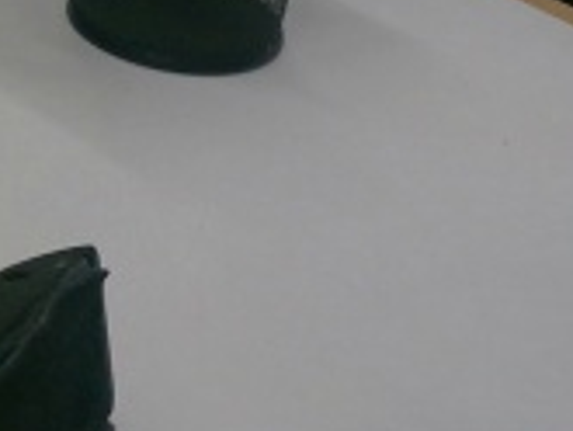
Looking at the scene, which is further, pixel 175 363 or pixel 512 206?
pixel 512 206

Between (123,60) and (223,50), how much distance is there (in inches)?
1.40

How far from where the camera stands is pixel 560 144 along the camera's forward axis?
296 mm

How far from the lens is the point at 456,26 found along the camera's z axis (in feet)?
1.215

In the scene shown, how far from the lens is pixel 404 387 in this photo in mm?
181

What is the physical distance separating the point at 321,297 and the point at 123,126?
3.54 inches

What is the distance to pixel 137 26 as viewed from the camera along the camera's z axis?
27.3cm

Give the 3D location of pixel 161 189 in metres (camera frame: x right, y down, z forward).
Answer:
(-0.035, -0.007, 0.224)

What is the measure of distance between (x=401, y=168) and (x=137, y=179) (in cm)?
8.8

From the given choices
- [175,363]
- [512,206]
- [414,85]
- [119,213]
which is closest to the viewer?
[175,363]

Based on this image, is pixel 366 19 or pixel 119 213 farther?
pixel 366 19

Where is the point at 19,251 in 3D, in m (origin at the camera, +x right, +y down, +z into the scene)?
(-0.065, 0.009, 0.194)

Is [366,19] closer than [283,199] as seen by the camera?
No

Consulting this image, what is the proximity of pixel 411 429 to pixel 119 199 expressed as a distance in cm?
10.3

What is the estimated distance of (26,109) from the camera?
0.243 m

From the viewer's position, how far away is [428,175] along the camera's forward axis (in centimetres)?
25.8

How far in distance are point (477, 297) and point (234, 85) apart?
123mm

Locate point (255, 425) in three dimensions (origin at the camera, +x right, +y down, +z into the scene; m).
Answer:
(-0.006, 0.046, 0.165)

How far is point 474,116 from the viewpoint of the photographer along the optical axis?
0.980 feet

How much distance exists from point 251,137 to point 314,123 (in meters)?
0.026

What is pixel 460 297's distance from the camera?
0.211 metres

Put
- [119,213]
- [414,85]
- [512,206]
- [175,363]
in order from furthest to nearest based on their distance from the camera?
[414,85] → [512,206] → [119,213] → [175,363]

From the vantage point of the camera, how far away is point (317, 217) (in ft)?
0.747
